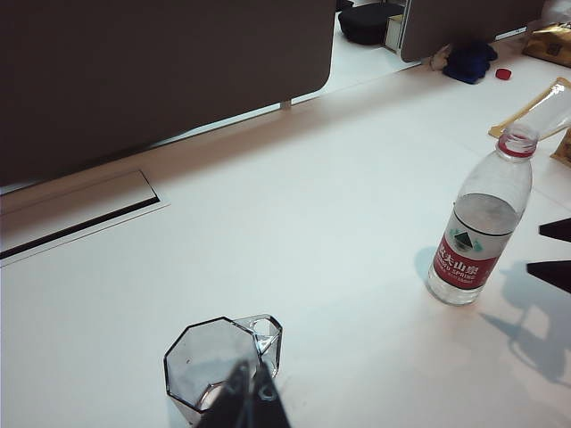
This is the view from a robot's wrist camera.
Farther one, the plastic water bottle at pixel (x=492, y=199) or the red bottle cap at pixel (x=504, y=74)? The red bottle cap.
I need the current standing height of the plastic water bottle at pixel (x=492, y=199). 22.3 centimetres.
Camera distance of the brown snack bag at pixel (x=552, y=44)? 98.6 centimetres.
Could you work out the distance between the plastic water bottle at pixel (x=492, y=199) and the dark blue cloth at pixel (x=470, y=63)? 67.7 centimetres.
